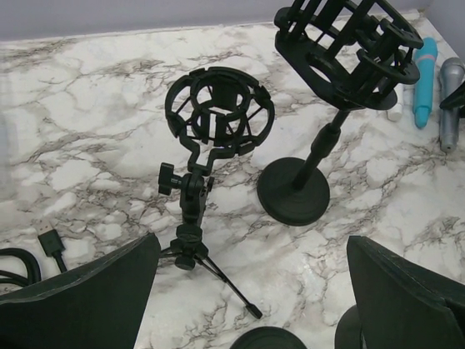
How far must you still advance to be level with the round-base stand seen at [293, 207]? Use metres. approximately 0.212 metres
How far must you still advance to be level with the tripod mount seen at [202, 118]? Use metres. approximately 0.152 metres
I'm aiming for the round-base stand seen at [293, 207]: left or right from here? right
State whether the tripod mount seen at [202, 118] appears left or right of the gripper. left
